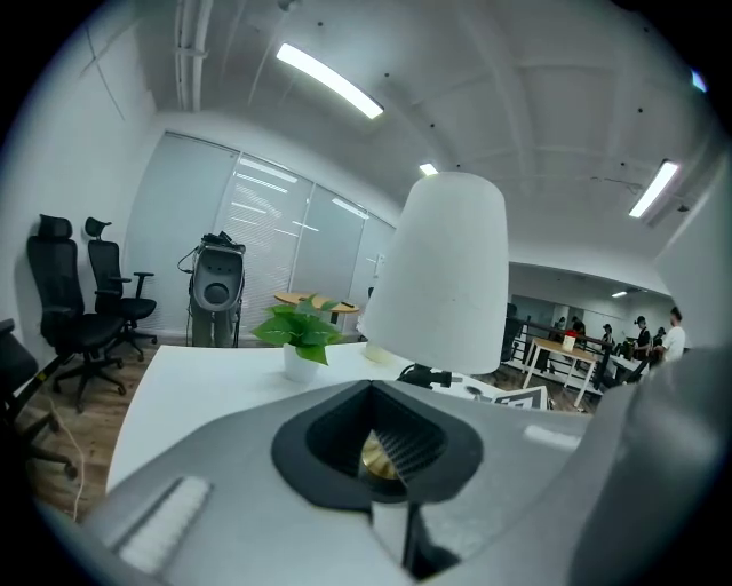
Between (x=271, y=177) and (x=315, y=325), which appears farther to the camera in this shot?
(x=271, y=177)

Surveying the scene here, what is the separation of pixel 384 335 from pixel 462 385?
540 millimetres

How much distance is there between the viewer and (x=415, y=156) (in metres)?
2.425

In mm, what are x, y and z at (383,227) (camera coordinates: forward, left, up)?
(3200, -317, 1308)

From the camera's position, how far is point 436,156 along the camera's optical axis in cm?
235.0

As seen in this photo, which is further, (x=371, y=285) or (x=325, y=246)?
(x=371, y=285)

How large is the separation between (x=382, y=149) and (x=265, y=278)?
280.2 cm

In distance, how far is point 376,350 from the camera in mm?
579

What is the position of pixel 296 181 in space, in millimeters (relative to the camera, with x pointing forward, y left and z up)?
(1998, 954, 1537)

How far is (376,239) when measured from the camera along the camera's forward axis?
3.136 meters

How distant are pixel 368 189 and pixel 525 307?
450.9cm

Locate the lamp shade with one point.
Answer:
[440,275]

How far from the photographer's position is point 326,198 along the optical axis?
7.669 ft

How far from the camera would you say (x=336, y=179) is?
2362mm

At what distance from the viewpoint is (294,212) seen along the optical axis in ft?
6.832

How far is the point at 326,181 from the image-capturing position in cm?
226.6

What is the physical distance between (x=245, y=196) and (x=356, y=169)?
70.71 inches

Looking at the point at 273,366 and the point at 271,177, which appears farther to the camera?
the point at 271,177
